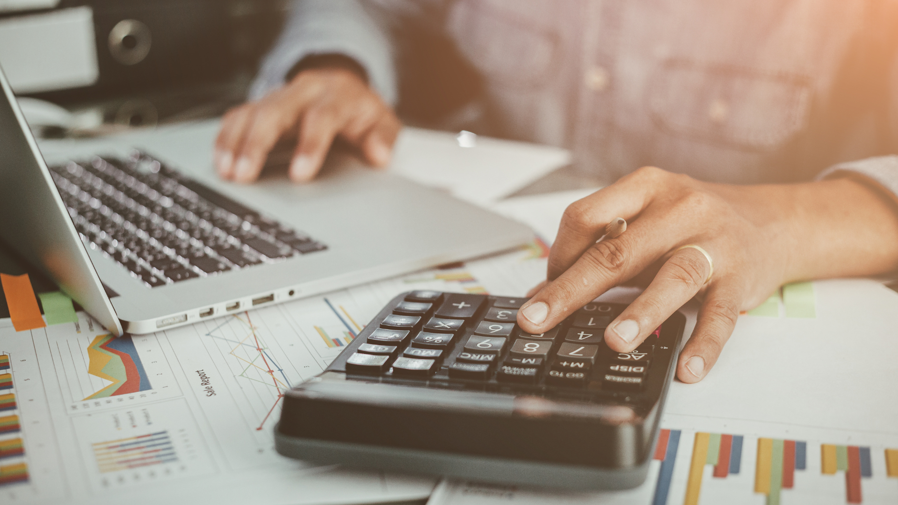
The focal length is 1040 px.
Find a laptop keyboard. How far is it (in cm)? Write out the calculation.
Pixel: (169, 220)
Opposite edges: (58, 188), (322, 250)
Span in pixels = √((322 − 58)² + (250 − 188)²) = 271 px
Actual span ≈ 14.5 cm
Distance from the camera = focal length × actual span / span in pixels = 1040 × 14.5 / 271 = 55.6 cm
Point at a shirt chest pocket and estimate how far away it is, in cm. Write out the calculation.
Pixel: (728, 103)
Opposite edges: (648, 94), (807, 112)
Span in pixels = √((807 − 648)² + (112 − 94)²) = 160 px
Actual span ≈ 11.8 cm
Distance from the camera = focal length × actual span / span in pixels = 1040 × 11.8 / 160 = 76.7 cm
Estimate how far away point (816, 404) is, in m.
0.434
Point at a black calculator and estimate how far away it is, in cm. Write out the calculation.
Pixel: (488, 394)
Opposite edges: (286, 398), (663, 394)
Span in pixels = √((663 − 286)² + (398 − 394)²) = 377 px
Actual span ≈ 14.6 cm
Distance from the camera = focal length × actual span / span in pixels = 1040 × 14.6 / 377 = 40.3 cm
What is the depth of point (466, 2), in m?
0.891
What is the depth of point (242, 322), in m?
0.495
